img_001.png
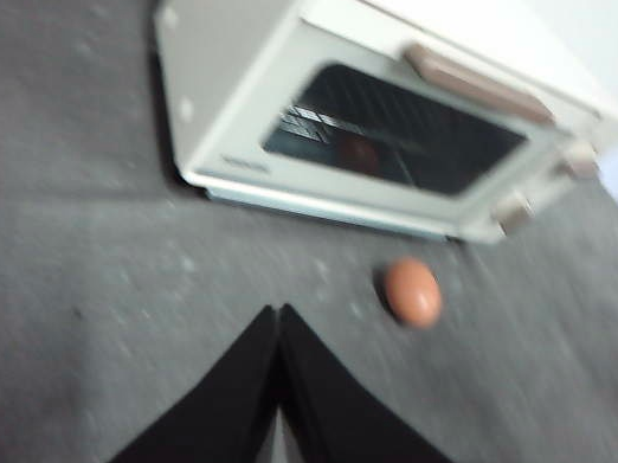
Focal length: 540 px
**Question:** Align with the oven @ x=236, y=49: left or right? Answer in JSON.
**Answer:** {"answer": "left"}

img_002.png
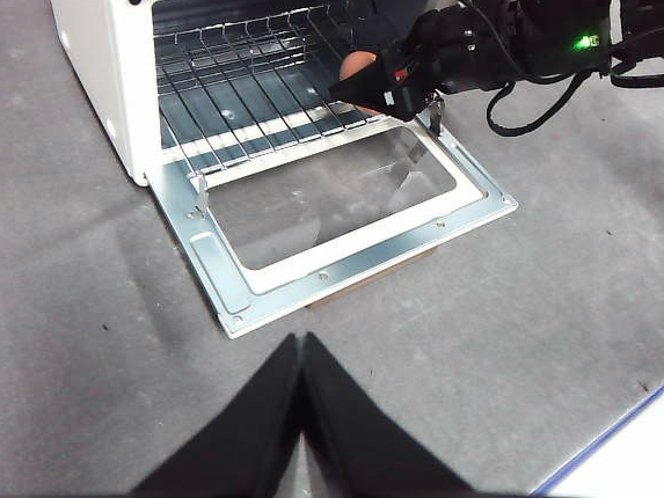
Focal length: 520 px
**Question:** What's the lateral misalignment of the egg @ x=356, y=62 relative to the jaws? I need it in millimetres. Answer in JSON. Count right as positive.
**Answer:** {"right_mm": 47}

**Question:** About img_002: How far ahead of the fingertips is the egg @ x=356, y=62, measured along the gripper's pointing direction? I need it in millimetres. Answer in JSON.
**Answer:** {"answer_mm": 380}

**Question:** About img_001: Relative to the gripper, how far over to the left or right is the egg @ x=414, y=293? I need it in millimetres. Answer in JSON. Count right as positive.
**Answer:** {"right_mm": 111}

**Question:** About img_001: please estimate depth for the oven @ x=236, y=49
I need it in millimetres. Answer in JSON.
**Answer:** {"answer_mm": 342}

